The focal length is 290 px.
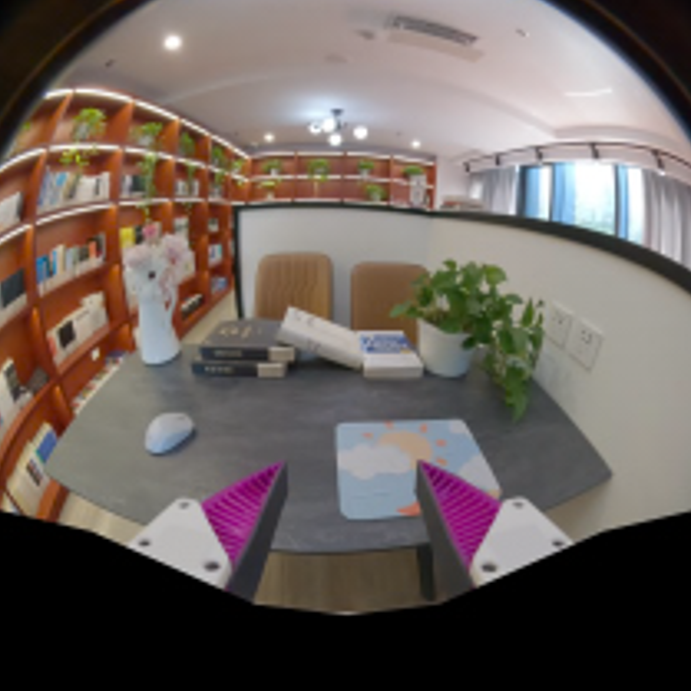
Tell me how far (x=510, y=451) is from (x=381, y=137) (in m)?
4.328

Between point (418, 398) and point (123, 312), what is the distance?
6.592 ft

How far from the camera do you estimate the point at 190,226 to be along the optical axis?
9.115ft

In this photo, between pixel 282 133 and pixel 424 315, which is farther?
pixel 282 133

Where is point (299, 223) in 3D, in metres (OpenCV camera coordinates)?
(-0.259, -0.686, 1.507)

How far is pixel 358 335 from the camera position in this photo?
0.805 meters

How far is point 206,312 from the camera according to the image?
3145 mm

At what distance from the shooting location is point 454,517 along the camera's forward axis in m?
0.091

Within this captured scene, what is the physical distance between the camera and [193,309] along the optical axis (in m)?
2.908

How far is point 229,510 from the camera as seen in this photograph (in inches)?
3.69

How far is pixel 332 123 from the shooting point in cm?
217.1

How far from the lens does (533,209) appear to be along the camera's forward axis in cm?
272.7

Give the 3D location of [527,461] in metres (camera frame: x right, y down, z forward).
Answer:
(0.330, 0.208, 0.416)

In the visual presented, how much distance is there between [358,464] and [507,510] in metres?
0.369

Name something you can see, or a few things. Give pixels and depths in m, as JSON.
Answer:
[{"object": "leafy potted plant", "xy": [474, 312], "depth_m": 0.522}, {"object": "mouse", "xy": [170, 431], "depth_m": 0.418}]

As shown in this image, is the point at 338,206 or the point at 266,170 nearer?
the point at 338,206

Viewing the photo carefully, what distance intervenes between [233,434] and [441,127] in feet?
12.297

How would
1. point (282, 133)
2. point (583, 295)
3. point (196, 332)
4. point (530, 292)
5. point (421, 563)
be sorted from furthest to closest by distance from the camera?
point (282, 133) > point (196, 332) > point (421, 563) > point (530, 292) > point (583, 295)
